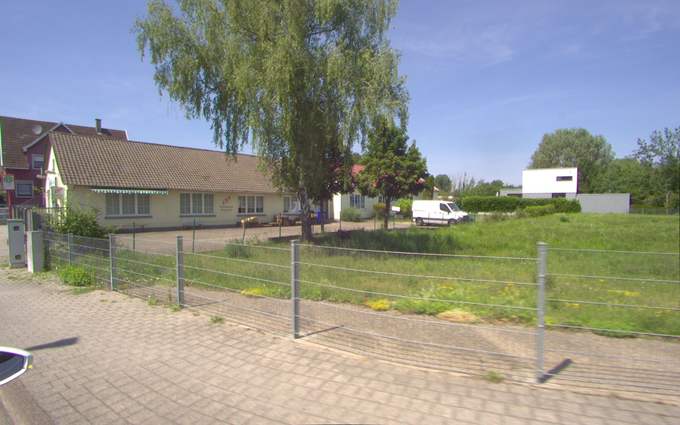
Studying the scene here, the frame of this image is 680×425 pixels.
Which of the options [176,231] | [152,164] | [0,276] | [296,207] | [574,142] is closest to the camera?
[0,276]

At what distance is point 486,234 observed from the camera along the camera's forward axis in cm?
2295

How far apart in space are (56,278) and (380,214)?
33.2 metres

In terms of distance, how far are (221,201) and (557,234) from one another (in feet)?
80.1

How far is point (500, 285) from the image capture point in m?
7.74

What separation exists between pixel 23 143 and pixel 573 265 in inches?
1952

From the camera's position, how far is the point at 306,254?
12777 millimetres

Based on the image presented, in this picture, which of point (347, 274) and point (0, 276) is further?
point (0, 276)

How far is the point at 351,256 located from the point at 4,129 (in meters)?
44.3

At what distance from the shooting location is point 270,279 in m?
7.04

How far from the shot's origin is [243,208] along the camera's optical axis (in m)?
33.9

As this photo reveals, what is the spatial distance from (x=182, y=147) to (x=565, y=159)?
70.3m

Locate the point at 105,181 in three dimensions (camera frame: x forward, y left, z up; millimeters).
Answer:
(22100, 14912, 2278)

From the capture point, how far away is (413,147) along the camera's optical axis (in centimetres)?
2539

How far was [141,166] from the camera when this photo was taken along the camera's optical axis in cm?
2526

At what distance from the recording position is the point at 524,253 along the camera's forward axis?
15.5 metres

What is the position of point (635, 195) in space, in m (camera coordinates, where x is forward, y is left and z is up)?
(59.91, -50.90, 3.87)

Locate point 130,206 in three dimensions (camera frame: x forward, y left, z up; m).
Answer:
(23.47, 14.19, 0.83)

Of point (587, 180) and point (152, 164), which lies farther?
point (587, 180)

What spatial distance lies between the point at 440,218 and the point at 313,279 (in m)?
25.5

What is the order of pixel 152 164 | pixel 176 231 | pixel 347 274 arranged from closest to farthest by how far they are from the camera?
pixel 347 274, pixel 176 231, pixel 152 164

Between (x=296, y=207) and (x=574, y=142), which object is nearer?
(x=296, y=207)

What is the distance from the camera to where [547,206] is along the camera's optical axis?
4963cm
